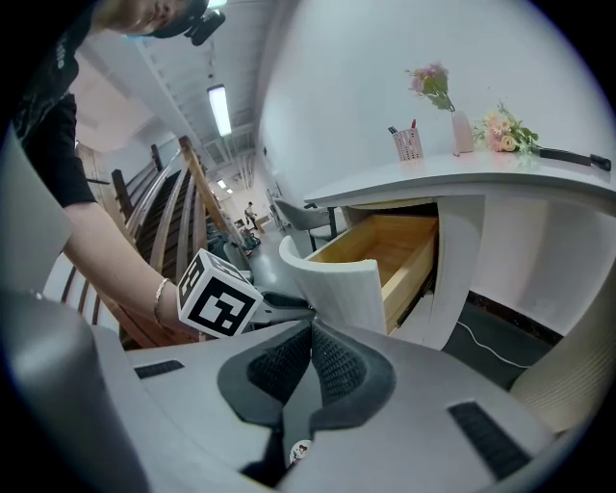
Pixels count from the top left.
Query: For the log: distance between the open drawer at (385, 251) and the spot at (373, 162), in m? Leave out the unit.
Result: 0.669
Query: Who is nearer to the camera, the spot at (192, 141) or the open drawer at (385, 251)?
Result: open drawer at (385, 251)
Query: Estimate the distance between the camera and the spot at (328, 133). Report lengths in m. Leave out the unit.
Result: 0.968
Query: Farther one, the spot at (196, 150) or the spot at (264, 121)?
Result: spot at (196, 150)
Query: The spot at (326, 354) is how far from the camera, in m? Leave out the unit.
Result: 0.083
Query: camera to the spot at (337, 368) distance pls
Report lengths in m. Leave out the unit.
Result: 0.073
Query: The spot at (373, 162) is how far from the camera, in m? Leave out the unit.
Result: 0.779
